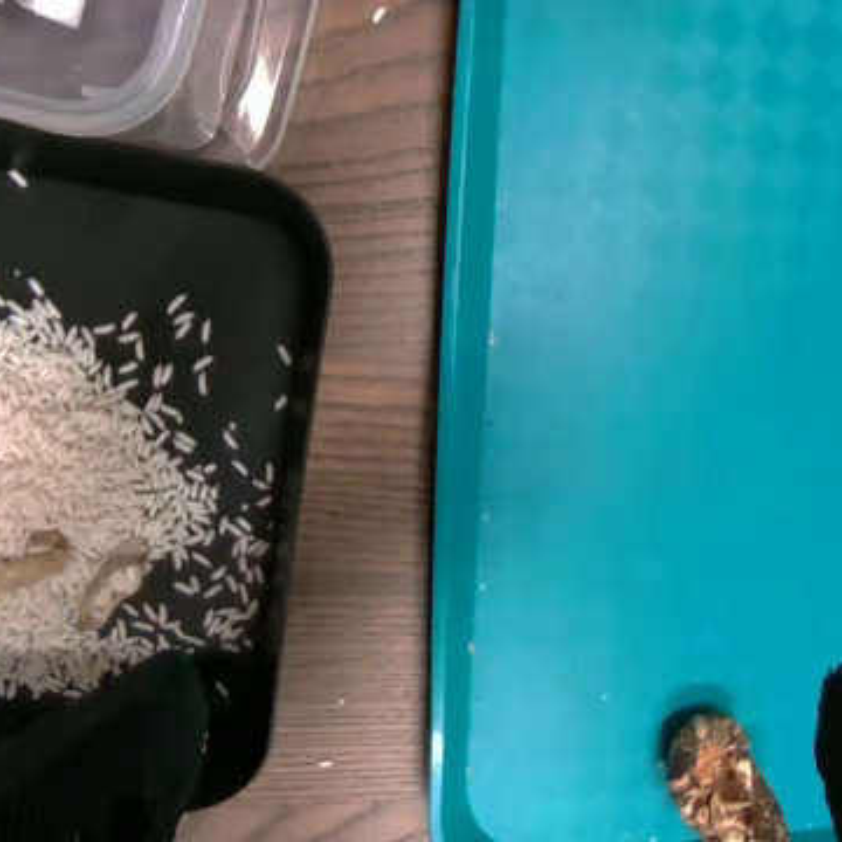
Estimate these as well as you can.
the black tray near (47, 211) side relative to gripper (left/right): left
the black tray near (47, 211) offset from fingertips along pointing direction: 15.4 centimetres
